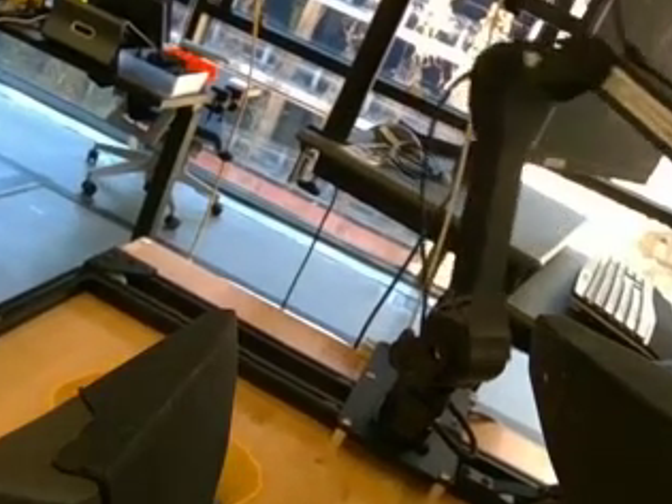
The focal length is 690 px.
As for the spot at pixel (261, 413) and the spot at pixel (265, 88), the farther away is the spot at pixel (265, 88).
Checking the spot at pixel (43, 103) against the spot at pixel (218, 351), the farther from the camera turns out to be the spot at pixel (43, 103).
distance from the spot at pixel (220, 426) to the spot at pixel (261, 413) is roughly 1.9ft
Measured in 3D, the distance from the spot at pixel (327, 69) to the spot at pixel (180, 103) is 5.0ft.
